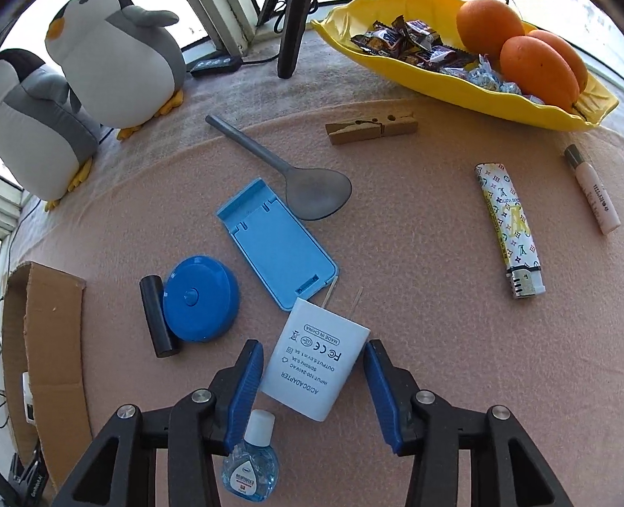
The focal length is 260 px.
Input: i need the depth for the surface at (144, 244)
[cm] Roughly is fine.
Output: 18 cm.
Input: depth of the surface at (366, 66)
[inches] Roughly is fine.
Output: 6 in.
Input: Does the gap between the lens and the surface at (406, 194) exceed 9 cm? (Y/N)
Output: Y.
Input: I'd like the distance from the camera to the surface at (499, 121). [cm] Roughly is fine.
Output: 15 cm.
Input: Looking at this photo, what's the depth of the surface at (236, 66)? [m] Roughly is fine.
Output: 0.23 m.
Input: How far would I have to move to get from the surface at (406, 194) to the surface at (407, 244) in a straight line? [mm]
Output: 31 mm.
